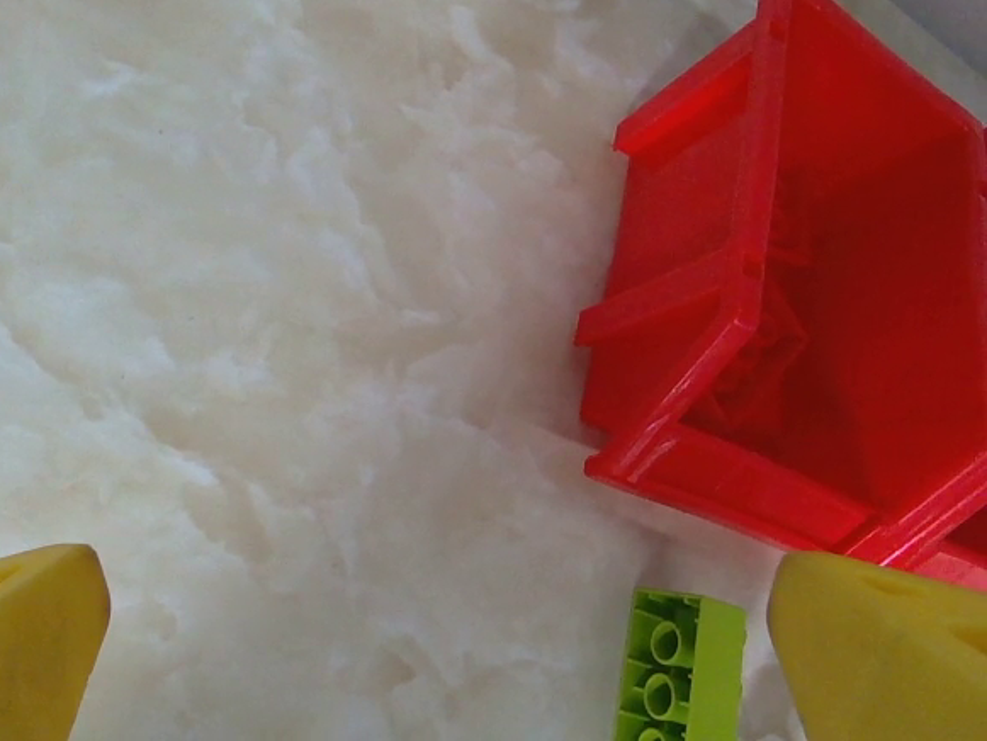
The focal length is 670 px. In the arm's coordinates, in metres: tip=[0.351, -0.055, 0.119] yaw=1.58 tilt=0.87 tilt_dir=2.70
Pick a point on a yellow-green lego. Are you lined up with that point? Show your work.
Yellow-green lego: at (687, 639)
Spot straight below the gripper: (258, 564)
Offset right in the picture: about 0.131 m
Offset up in the picture: about -0.022 m
Picture right, in the arm's axes = (cos(yaw), sin(yaw)) = (cos(1.58), sin(1.58)) = (-0.009, 1.000)
Picture up, in the arm's axes = (-sin(yaw), cos(yaw)) = (-1.000, -0.009)
Move = offset right * picture right + offset up * picture up = 0.131 * (-0.009, 1.000) + (-0.022) * (-1.000, -0.009) = (0.021, 0.131) m
Goal = tip + move = (0.351, -0.055) + (0.021, 0.131) = (0.372, 0.076) m
Distance to move = sqrt(0.021^2 + 0.131^2) = 0.133 m
Lined up (within 0.02 m)? 0.133 >= 0.02, so no
